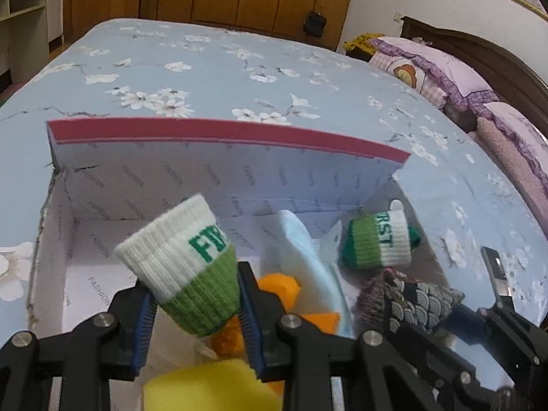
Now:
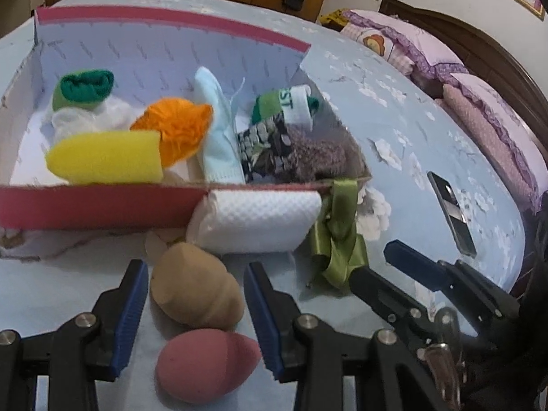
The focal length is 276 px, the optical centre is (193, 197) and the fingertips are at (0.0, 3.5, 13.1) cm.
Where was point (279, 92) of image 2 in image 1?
[377, 223]
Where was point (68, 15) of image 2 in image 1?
[101, 131]
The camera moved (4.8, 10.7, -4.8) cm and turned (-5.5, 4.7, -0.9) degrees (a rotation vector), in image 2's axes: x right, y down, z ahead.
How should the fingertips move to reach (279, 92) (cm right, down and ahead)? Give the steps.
Same point in image 1: (377, 223)
Lens distortion: too large to triangulate
Depth by eye ≈ 24.3 cm
Right of the camera ≈ 8.3 cm
Down from the camera ≈ -10.1 cm
From the fingertips = (right, down, depth) - fingertips = (8.3, -10.1, 24.3) - (0.0, 3.5, 13.1) = (8.3, -13.6, 11.2) cm
If I closed now, would that point be between the fingertips? no
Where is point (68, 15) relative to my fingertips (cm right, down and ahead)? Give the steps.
Same point in image 1: (101, 131)
Lens distortion: too large to triangulate
Depth by eye ≈ 18.2 cm
Right of the camera ≈ -10.9 cm
Down from the camera ≈ -15.8 cm
From the fingertips = (right, down, depth) - fingertips = (-10.9, -15.8, 18.2) - (0.0, 3.5, 13.1) = (-10.9, -19.3, 5.1) cm
If I closed now, would that point be between the fingertips? no
